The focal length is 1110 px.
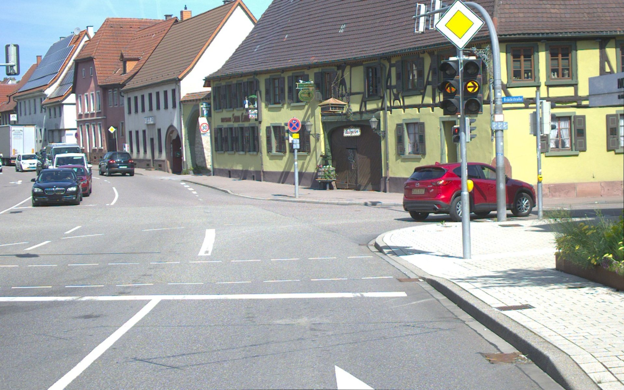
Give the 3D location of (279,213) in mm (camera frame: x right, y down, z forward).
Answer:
(-1041, 748, 37364)

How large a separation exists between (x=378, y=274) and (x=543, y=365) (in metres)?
8.49

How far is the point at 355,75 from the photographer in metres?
52.9

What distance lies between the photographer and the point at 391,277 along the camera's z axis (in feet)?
54.0

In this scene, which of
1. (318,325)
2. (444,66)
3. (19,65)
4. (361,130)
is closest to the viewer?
(318,325)

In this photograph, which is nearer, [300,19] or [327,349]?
[327,349]

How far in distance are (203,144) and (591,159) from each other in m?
34.3

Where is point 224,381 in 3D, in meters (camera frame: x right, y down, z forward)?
(-0.64, 1.41, 8.33)

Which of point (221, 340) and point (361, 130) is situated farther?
point (361, 130)

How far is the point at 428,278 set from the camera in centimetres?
1641

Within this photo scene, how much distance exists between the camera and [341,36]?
55.1 m

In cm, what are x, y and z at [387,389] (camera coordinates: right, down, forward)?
(55, 140, 790)

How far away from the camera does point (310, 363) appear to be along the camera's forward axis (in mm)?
9002

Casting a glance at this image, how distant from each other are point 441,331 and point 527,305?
4.44ft

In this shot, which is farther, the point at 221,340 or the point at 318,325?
the point at 318,325

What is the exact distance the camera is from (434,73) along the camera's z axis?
4760cm

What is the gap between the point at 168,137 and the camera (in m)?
79.4

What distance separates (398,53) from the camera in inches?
1942

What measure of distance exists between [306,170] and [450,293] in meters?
42.9

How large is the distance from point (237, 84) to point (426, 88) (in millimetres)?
19476

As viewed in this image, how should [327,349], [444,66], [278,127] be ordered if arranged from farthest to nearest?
[278,127] > [444,66] > [327,349]

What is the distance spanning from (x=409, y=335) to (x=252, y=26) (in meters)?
65.0

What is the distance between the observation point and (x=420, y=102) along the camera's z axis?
48560mm
